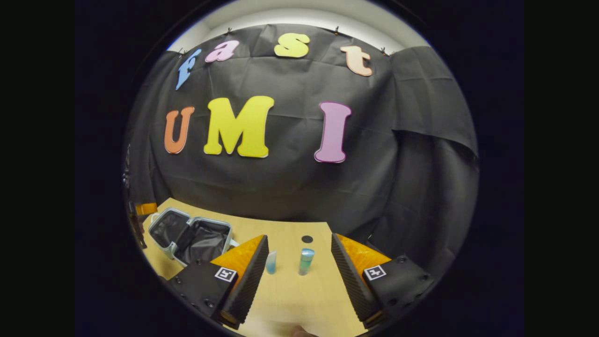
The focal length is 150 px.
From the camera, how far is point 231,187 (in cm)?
77.4

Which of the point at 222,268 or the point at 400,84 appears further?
the point at 400,84

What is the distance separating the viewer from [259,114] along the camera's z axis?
655mm

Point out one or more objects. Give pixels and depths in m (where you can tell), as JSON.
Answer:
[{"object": "suitcase", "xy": [192, 236]}, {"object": "teal bottle", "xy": [306, 261], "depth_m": 0.433}, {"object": "small tube", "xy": [271, 261], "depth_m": 0.425}, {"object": "tabletop", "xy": [285, 299]}]

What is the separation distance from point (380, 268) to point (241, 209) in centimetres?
84.8

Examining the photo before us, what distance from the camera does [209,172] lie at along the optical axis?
28.94 inches

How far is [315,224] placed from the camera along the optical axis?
859 mm

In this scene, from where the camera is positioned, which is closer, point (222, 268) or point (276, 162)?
point (222, 268)

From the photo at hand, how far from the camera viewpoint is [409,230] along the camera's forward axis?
693 mm

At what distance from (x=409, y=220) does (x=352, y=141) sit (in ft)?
2.032

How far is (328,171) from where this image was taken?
78.2 centimetres

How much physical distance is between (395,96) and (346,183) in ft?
2.332

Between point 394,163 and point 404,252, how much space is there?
64.6cm

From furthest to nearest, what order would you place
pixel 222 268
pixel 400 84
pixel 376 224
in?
pixel 376 224 → pixel 400 84 → pixel 222 268

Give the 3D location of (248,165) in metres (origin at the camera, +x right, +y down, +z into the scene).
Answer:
(-0.246, -0.098, 0.739)

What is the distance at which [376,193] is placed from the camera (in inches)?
33.93

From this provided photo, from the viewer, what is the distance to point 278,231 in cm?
75.4

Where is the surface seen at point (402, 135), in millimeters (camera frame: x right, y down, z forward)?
(643, -329, 751)
